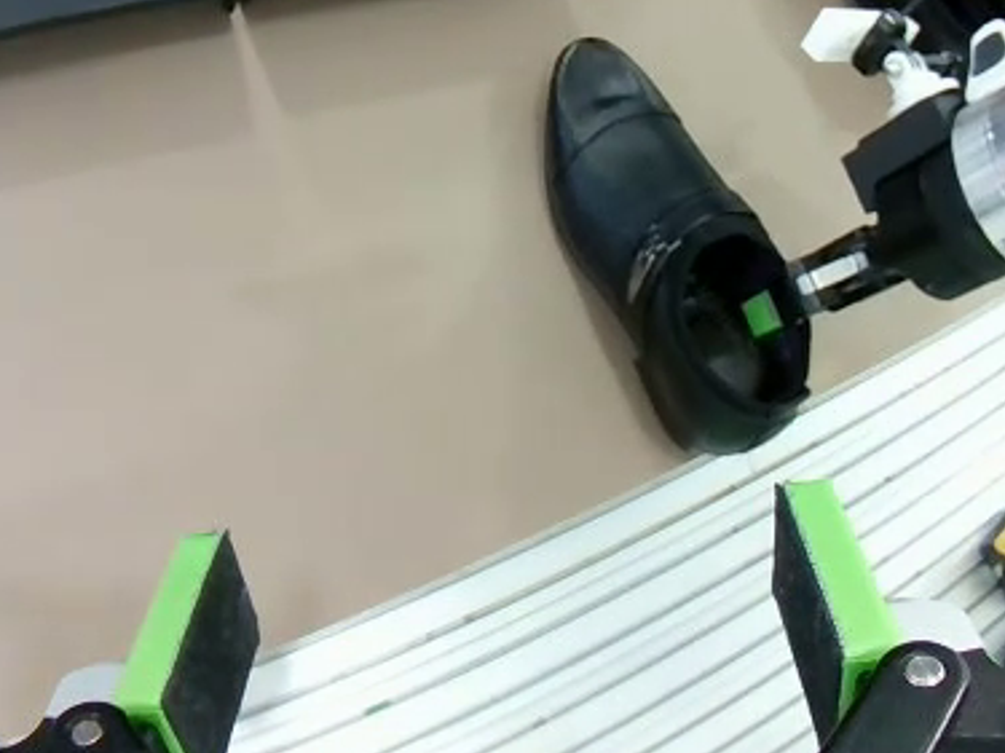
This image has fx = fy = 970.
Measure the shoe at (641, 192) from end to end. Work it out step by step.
True size ≈ 26.9 cm
Opposite edges: (563, 51), (773, 432)
Size in the image = √((773 − 563)² + (432 − 51)²) = 435 px
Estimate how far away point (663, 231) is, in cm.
53.2
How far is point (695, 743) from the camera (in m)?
0.67
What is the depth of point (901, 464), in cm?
80.0
